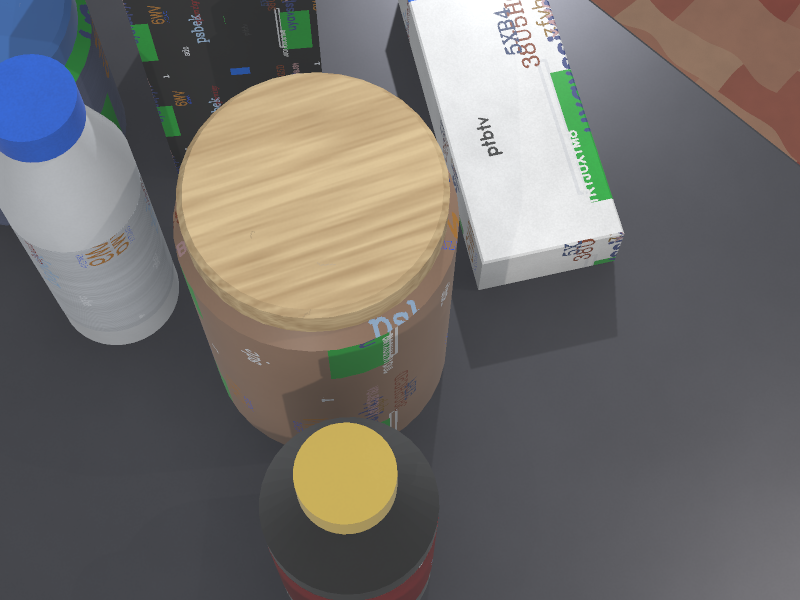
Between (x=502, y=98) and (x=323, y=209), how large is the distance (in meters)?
0.17

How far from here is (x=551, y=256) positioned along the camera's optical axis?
52.7 cm

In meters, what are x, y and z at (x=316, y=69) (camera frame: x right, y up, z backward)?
(-0.030, 0.084, -0.493)

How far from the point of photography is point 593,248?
53.0 cm

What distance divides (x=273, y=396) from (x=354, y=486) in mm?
78

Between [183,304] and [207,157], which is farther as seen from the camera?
[183,304]

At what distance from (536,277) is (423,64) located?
0.10 metres

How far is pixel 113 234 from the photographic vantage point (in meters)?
0.45

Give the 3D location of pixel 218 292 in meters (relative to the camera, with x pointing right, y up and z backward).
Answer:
(-0.054, 0.002, -0.401)

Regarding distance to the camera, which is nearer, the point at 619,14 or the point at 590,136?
the point at 590,136

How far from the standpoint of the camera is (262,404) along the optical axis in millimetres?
473

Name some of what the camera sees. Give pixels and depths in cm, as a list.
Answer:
- jar [319,251]: 39.7 cm

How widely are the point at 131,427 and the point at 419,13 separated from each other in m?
0.20

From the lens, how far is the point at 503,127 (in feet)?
1.77

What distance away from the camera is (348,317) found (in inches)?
15.53

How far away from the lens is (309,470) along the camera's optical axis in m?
0.39

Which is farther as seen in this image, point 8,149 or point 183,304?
point 183,304

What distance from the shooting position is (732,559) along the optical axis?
503 mm
